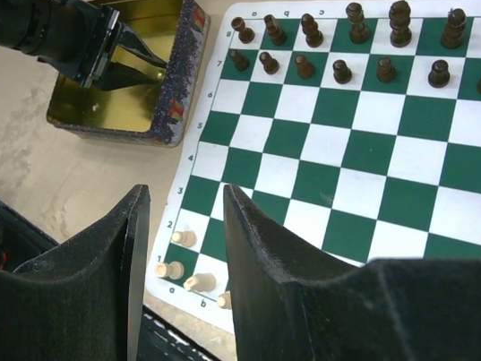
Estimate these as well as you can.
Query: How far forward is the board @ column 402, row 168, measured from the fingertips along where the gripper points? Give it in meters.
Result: The board @ column 402, row 168: 0.105 meters.
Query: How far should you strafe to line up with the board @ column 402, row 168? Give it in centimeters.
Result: 17.5 centimeters to the right or so.
